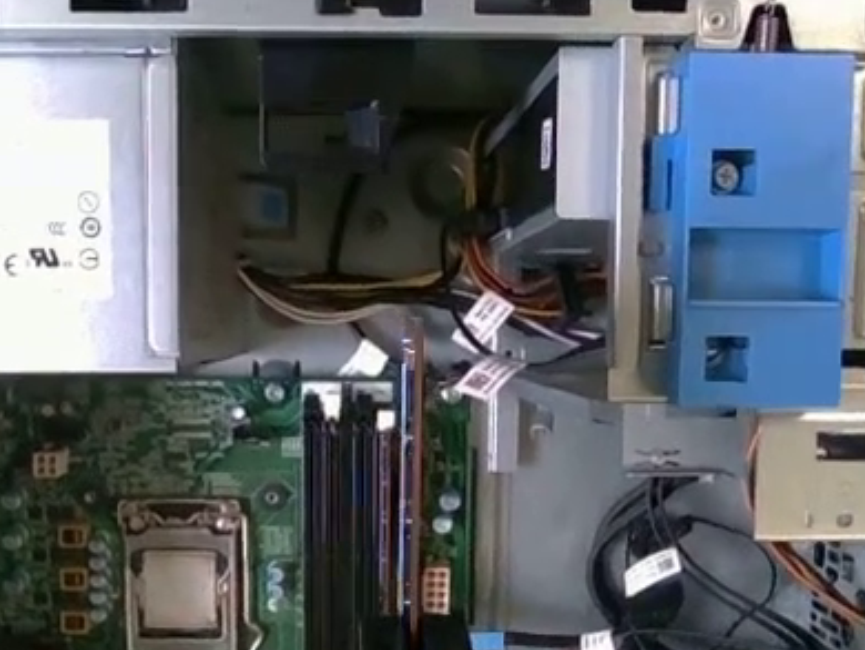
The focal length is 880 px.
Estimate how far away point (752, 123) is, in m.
0.200
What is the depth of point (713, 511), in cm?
38.0
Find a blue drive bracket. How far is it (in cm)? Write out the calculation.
Pixel: (750, 178)
Opposite edges: (746, 406), (752, 54)
Span in the image = √((752 - 746)² + (406 - 54)²) = 352 px
Actual span ≈ 8.1 cm
Depth = focal length × actual span / span in the image = 880 × 8.1 / 352 = 20.2 cm
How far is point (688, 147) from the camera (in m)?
0.200
